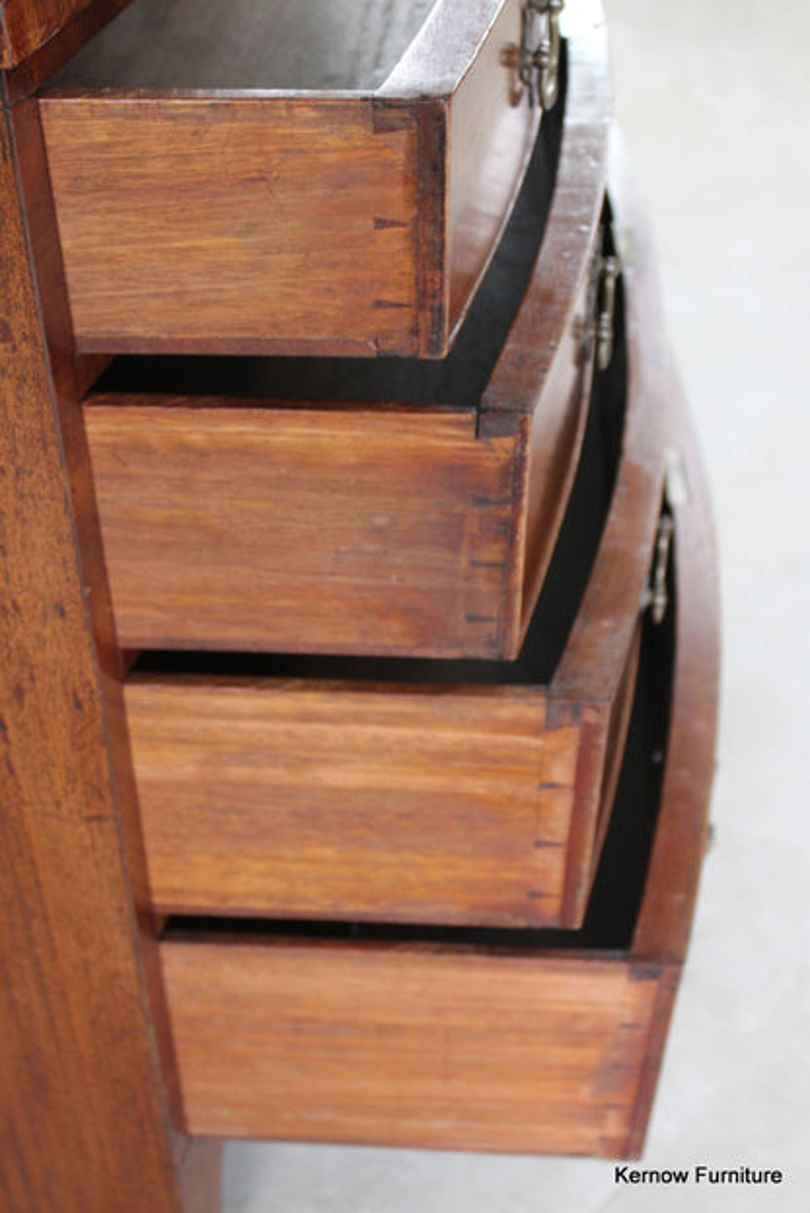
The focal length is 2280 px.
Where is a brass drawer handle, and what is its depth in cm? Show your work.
Pixel: (606, 310)
Edges: (600, 368), (610, 257)
Apparent size = √((610 - 600)² + (368 - 257)²) = 111 px
Real size ≈ 8.0 cm
Distance = focal length × real size / apparent size = 2280 × 8.0 / 111 = 164.3 cm
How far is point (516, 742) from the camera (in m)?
1.381
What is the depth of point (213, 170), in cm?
119.9
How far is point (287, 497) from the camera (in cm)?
130.4
